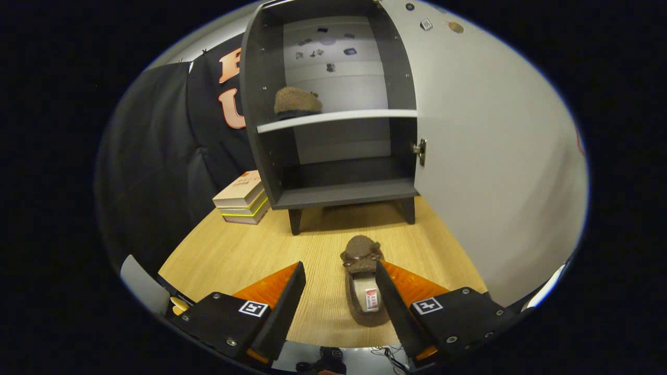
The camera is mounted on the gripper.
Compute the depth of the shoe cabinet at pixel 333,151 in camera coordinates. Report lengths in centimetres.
I'd estimate 61.6 cm.
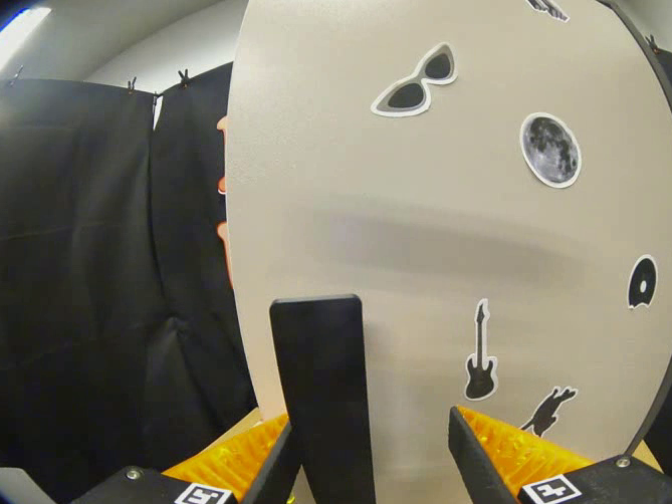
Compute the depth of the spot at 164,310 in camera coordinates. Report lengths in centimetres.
I'd estimate 122.4 cm.
